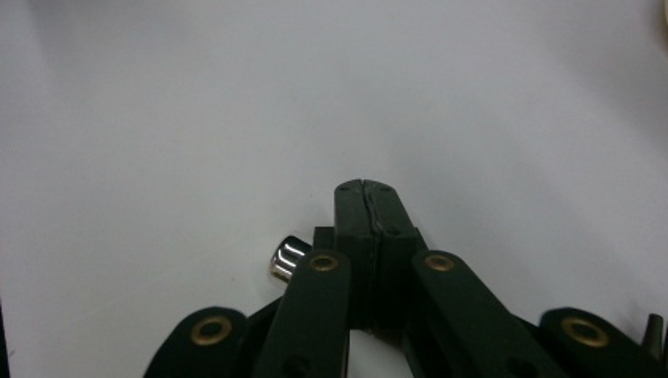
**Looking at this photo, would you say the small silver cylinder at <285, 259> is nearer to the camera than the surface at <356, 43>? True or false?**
True

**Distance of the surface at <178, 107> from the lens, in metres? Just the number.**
0.157

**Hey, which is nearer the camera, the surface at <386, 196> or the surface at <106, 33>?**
surface at <386, 196>

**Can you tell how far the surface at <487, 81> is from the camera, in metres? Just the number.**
0.152

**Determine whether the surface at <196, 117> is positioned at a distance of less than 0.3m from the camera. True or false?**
True

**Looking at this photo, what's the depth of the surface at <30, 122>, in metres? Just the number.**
0.159

